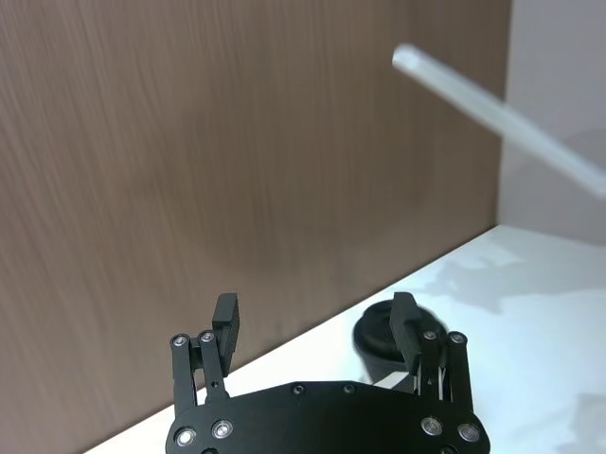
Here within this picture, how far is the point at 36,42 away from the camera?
0.908ft

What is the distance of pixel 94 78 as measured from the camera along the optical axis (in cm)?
30.5

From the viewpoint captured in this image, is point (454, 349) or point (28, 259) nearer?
point (454, 349)

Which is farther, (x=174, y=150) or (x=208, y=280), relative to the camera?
(x=208, y=280)

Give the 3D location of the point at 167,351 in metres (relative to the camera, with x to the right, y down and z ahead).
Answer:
(-0.149, 0.135, 0.409)

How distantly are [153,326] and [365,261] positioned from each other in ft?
1.056

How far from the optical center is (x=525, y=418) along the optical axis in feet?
1.183

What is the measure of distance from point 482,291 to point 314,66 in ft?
1.378

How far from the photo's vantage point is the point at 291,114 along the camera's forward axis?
0.436 meters

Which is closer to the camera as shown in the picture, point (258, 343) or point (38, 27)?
point (38, 27)

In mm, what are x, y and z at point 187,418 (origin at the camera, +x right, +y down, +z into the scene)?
(-41, 68, 132)

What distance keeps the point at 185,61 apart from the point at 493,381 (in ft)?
1.521

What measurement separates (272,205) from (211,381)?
31.4 centimetres

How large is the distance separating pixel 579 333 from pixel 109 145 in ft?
1.903

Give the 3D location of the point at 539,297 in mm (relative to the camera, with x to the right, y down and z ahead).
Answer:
(355, 103, 552)

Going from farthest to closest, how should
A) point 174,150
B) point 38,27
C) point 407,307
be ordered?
point 174,150, point 38,27, point 407,307

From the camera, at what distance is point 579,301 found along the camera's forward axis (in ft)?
1.755

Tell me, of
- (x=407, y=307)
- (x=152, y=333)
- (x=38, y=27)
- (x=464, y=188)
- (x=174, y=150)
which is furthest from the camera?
(x=464, y=188)

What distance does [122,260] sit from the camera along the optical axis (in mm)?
357

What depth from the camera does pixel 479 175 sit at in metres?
0.729

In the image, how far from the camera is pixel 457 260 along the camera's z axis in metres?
0.680

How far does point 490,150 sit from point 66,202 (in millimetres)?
725

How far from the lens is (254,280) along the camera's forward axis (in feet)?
1.507
